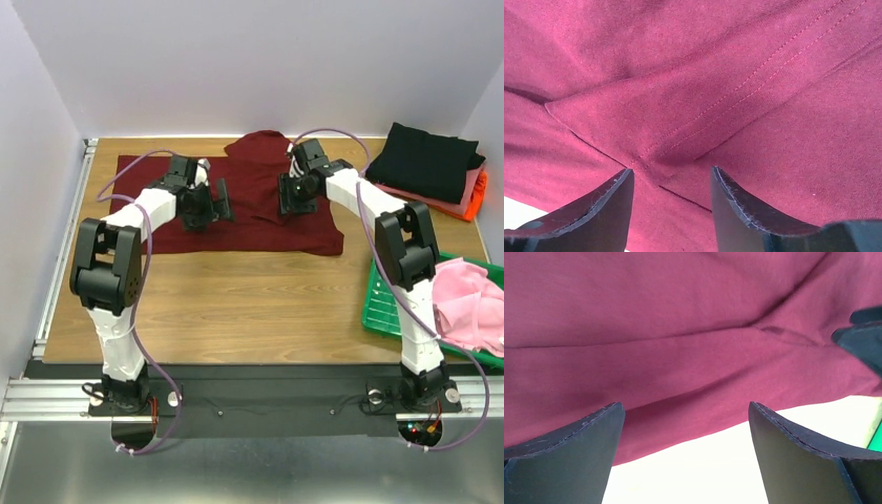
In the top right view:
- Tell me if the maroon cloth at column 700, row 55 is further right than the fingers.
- Yep.
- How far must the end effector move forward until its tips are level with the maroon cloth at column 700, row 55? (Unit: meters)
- 0.047 meters.
